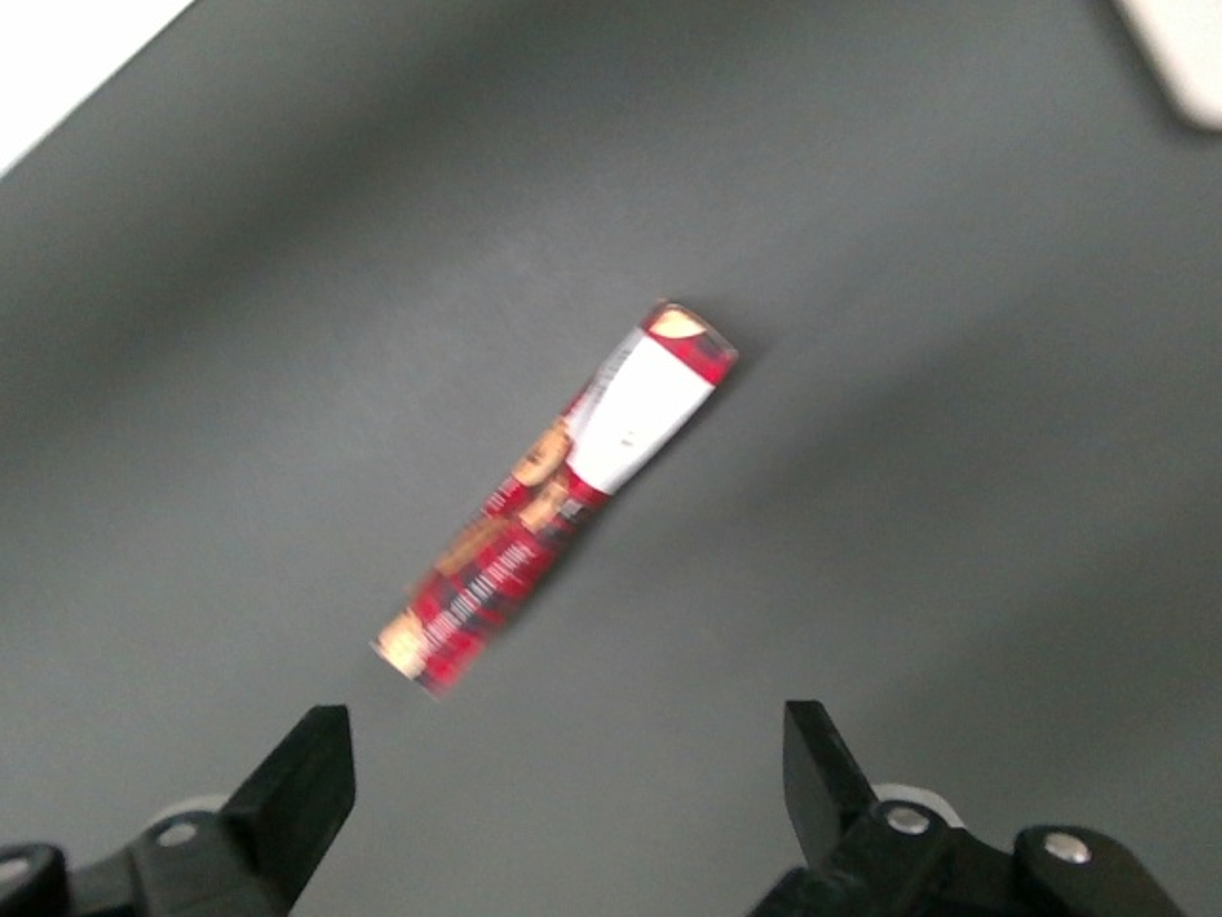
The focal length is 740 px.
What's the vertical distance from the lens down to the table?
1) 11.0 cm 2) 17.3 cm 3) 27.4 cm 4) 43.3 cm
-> 4)
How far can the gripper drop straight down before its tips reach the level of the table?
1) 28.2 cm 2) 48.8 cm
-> 1)
